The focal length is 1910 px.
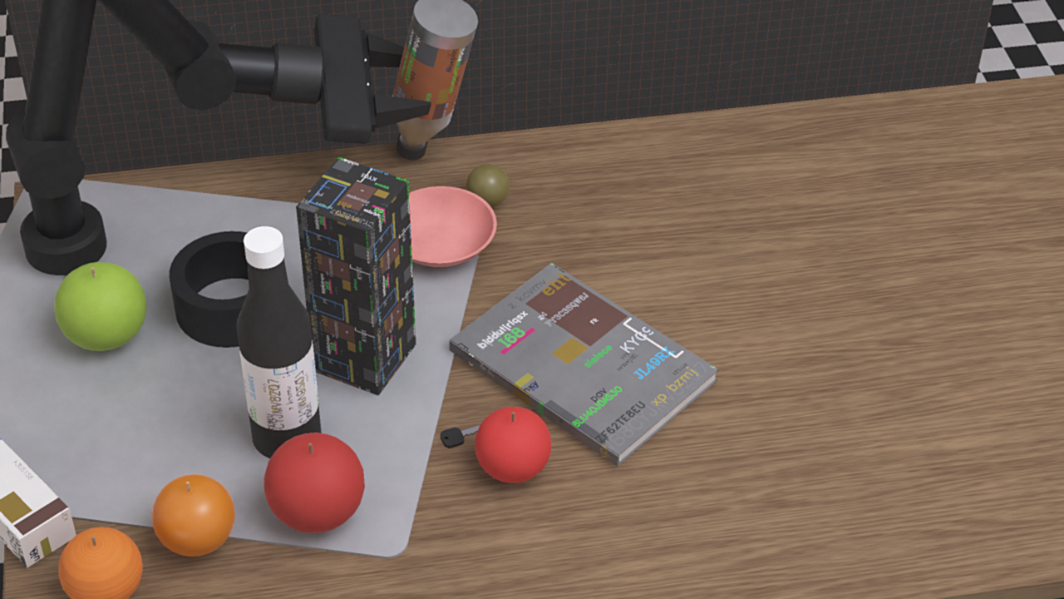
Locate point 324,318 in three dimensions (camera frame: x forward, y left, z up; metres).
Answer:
(1.653, 0.179, -0.016)

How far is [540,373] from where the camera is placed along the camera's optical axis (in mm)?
1695

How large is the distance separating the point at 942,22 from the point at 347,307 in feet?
3.296

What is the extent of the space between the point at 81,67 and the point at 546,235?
46.5cm

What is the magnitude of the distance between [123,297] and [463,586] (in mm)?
408

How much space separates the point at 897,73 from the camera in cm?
235.7

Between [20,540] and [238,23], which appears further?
[238,23]

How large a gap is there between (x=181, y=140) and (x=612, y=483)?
848mm

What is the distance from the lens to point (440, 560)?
1569mm

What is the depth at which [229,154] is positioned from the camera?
2.265 metres

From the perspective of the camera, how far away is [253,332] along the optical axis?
1538mm

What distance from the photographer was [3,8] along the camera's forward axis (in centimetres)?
331.3

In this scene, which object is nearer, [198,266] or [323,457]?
[323,457]

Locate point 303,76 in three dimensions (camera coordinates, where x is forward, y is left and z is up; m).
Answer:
(1.801, 0.215, 0.209)

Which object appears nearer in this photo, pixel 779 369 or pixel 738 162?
pixel 779 369

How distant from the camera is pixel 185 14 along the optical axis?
6.944 ft

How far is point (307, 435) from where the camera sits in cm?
156.6
